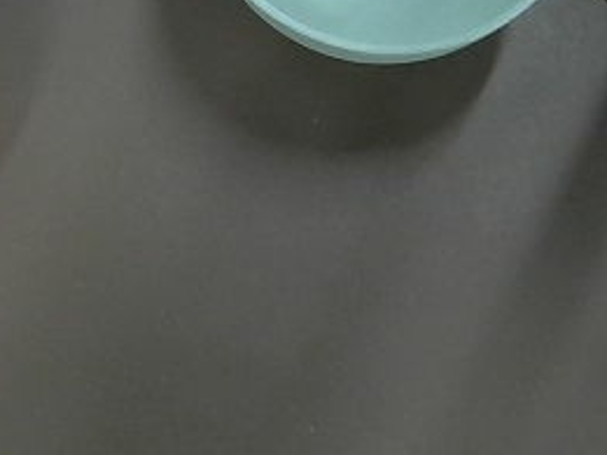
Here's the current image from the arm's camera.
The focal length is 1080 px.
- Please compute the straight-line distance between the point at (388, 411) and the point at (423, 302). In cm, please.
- ~4.2 cm
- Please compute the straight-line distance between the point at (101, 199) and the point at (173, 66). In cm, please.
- ~5.8 cm
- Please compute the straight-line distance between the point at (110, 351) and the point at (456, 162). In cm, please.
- ~14.6 cm
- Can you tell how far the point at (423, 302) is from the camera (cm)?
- Approximately 39.8 cm.
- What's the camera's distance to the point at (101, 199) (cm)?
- 39.9 cm.
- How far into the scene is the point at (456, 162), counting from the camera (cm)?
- About 40.9 cm.
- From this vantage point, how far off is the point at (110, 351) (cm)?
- Roughly 38.9 cm from the viewpoint.
